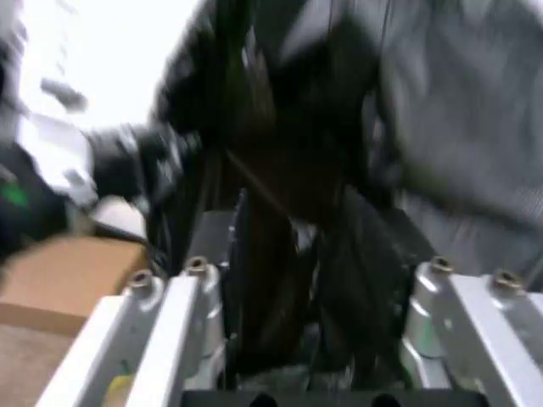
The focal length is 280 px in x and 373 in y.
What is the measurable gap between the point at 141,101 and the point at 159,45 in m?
0.11

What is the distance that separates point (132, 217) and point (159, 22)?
0.40m

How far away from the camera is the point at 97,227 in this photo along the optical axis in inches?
32.36

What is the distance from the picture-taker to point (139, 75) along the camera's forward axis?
0.59 metres

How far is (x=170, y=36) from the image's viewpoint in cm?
53.6

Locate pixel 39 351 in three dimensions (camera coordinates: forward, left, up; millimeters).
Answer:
(591, 494, -236)

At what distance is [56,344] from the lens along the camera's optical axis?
602mm

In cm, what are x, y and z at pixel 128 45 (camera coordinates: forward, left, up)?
(57.5, 29.3, 25.2)

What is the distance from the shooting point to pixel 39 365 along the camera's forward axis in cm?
57.1

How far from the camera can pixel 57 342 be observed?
60.6 cm

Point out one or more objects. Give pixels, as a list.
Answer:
- black film (288,245)

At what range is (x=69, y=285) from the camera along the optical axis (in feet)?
2.12

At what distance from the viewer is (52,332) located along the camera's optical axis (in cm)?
61.2
